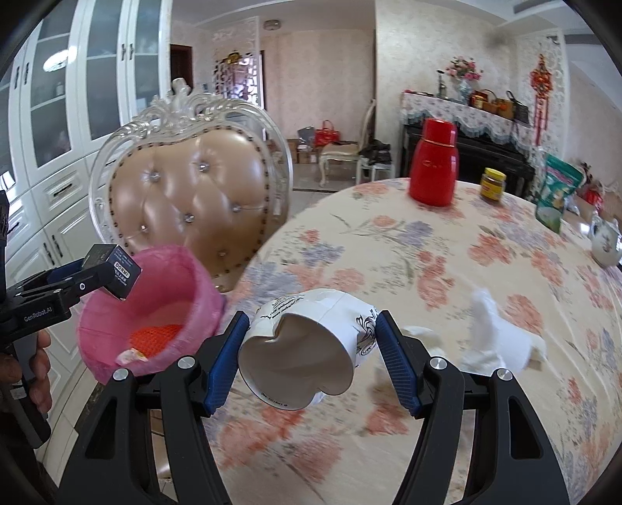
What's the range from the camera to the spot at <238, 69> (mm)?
2394 mm
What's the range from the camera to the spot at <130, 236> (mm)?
479 mm
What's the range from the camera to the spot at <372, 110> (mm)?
2283 mm
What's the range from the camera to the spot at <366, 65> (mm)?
2787 mm
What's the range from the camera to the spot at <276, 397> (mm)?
101 mm
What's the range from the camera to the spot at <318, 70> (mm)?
3018 mm
